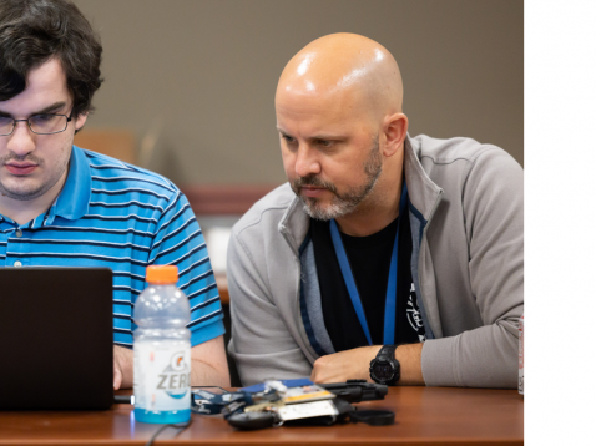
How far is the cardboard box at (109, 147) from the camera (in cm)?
658.1
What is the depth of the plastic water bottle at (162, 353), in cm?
367.9
